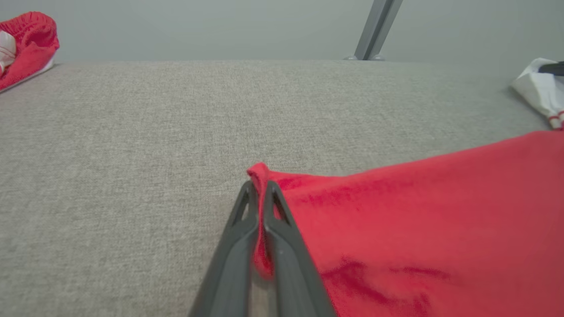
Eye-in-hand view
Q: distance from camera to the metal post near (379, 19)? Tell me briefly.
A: Estimated at 54.1cm.
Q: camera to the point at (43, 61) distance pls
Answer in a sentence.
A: The depth is 21.0cm.
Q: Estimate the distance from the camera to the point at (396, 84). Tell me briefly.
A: About 24.8cm from the camera.
